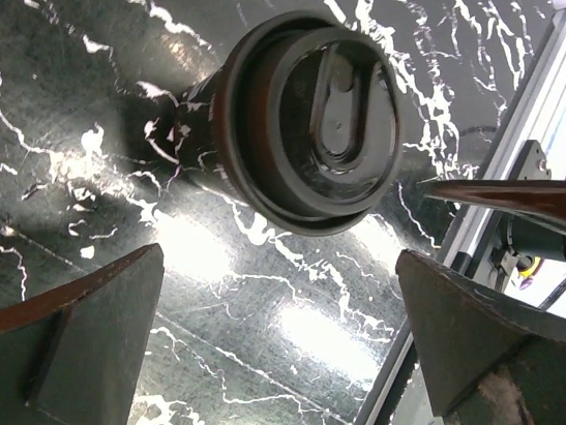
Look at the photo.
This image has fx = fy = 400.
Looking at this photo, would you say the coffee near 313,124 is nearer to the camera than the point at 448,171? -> yes
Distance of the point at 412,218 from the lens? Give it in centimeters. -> The camera is 35.4 cm from the point at 412,218.
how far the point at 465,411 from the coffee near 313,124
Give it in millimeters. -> It comes to 99 mm.
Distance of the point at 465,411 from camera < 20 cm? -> yes
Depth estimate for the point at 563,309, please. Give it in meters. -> Roughly 0.567 m from the viewpoint.
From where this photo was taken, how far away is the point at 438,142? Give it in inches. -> That's 14.3 in.
